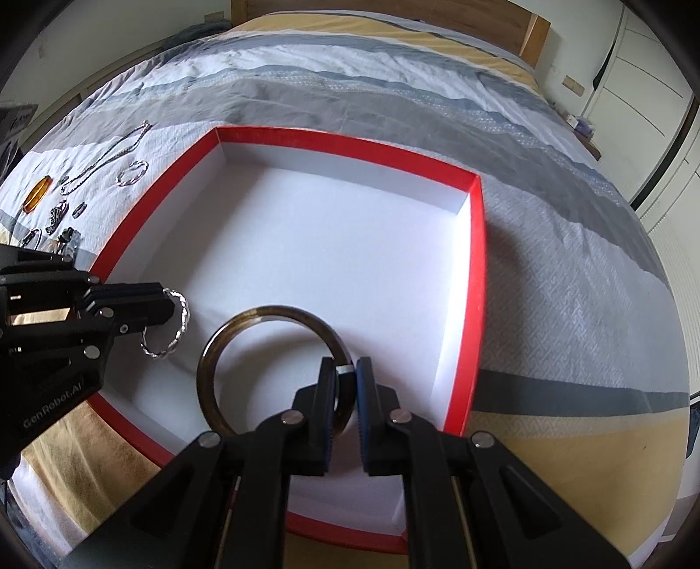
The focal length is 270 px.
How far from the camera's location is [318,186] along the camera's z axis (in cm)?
18.1

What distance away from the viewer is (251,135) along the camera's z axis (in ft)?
0.554

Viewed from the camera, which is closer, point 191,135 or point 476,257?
point 476,257

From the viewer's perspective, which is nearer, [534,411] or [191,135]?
[534,411]

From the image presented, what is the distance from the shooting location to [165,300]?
0.401 ft

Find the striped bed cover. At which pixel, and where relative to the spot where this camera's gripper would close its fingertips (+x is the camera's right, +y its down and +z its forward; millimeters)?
(546, 218), offset (189, -109, 66)

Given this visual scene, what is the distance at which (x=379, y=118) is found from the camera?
0.803 ft

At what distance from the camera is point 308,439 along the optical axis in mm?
69

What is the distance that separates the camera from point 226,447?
0.205ft

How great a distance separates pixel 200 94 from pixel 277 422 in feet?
1.461

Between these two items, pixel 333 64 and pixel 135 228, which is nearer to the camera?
pixel 135 228

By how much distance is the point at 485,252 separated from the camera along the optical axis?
0.117m

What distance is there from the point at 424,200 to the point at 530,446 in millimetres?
173

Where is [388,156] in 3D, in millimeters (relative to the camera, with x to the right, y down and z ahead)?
(28, -91, 159)

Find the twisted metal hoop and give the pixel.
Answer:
(174, 332)

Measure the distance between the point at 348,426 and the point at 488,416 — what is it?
0.074 m

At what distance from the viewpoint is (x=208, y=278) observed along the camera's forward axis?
14.3 cm

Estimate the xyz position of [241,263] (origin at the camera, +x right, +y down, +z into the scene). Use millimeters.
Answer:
(-61, -19, 149)

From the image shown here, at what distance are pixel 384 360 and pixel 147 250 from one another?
0.541 feet
